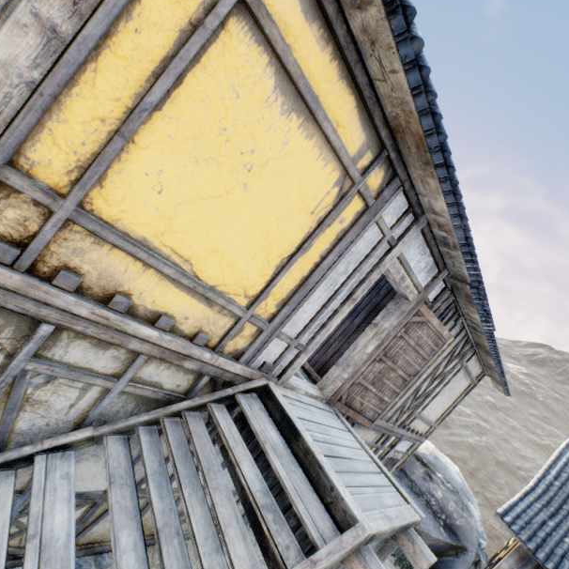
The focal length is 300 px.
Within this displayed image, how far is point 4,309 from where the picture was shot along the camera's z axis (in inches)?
78.1

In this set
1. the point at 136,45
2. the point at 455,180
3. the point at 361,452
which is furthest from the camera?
the point at 361,452

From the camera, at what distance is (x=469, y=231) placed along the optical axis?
339 cm

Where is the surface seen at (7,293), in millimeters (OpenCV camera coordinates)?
(-1796, 59, 1915)

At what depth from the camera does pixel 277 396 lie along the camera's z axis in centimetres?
345

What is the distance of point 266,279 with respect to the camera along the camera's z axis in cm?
308

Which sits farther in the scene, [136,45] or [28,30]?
[136,45]

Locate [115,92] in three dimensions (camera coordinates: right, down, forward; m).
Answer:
(-1.01, -1.15, 1.80)

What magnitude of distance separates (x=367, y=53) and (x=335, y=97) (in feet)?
1.21

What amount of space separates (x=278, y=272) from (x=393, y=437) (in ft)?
22.3

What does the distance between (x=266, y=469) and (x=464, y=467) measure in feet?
138

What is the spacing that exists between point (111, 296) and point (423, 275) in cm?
419

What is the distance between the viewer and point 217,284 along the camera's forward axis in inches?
110

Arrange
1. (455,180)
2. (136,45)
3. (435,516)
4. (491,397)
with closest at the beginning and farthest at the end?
(136,45) → (455,180) → (435,516) → (491,397)

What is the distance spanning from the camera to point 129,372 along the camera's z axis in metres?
2.67

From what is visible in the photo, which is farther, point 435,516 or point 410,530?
point 435,516

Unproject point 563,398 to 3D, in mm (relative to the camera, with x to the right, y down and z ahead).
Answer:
(66938, 27434, 72852)

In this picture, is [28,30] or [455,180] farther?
[455,180]

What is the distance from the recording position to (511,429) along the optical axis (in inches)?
1961

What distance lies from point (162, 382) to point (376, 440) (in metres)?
6.07

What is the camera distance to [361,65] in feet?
8.14

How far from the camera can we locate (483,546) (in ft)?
30.3

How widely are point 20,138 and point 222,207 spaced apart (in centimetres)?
127
